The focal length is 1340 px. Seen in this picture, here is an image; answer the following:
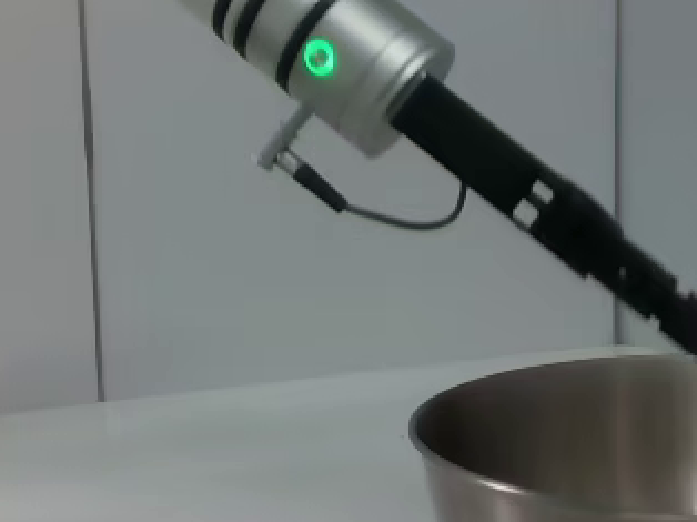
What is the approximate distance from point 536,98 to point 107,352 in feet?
1.158

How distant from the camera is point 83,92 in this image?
85.7cm

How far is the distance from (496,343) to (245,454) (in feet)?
0.856

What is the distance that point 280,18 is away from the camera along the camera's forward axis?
1.840 ft

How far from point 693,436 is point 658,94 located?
1.351ft

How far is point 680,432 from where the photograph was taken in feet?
1.907

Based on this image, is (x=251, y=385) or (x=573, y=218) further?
(x=251, y=385)

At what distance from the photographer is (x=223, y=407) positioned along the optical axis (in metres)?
0.898

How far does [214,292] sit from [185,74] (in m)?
0.146

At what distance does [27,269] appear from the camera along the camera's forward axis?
0.861m

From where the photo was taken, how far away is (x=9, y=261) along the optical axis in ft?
2.809

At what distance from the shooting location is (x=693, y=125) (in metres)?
0.939

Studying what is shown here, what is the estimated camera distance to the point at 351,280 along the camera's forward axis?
93.9cm

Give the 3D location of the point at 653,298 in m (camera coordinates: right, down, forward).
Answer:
(0.129, 0.016, 0.564)

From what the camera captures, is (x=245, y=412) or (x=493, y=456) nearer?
(x=493, y=456)

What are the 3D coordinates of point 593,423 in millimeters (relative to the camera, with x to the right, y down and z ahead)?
(107, 70, 581)

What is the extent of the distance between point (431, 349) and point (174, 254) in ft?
0.670

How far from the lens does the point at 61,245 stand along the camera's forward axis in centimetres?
86.6

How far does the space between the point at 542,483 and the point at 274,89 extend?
0.413m

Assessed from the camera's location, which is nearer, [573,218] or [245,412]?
[573,218]

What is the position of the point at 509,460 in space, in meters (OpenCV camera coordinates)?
(0.067, 0.084, 0.562)
